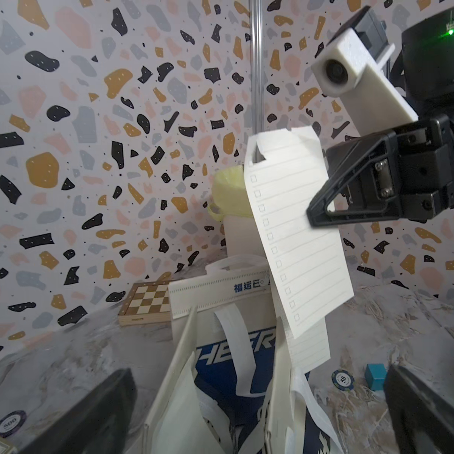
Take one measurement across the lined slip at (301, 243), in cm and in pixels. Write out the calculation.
Physical span ≈ 13.3 cm
Edges: (274, 131), (320, 319)
Span in the image = √((320 - 274)² + (319 - 131)²) = 194 px
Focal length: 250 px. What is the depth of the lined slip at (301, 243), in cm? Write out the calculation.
Depth = focal length · physical span / span in the image = 250 · 13.3 / 194 = 17.1 cm
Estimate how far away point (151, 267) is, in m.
0.736
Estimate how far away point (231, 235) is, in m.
0.558
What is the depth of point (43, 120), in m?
0.480
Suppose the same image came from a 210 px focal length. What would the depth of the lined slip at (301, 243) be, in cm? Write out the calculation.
Depth = focal length · physical span / span in the image = 210 · 13.3 / 194 = 14.4 cm
